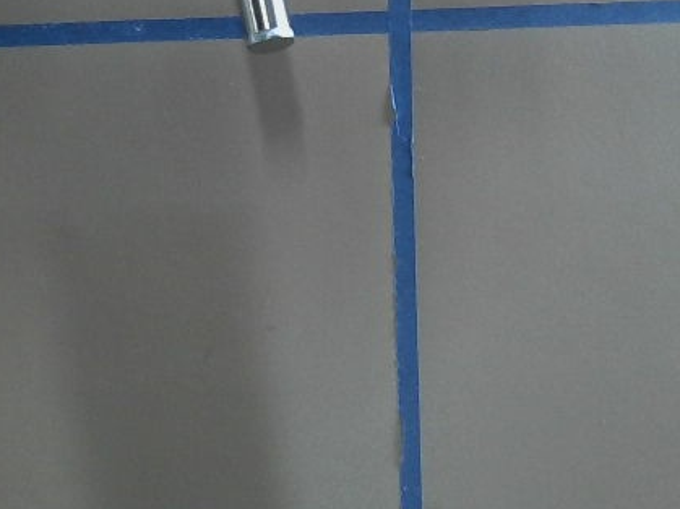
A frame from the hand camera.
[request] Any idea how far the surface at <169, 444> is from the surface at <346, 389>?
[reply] 3.4 inches
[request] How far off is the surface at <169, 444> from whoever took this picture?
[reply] 14.0 inches
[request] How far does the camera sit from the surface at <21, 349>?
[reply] 13.8 inches
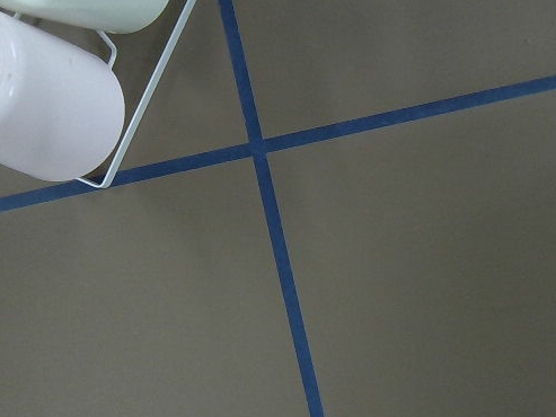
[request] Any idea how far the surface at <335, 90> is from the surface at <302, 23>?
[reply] 2.1 inches
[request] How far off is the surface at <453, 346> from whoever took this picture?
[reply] 14.9 inches
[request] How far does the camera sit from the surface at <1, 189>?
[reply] 14.9 inches
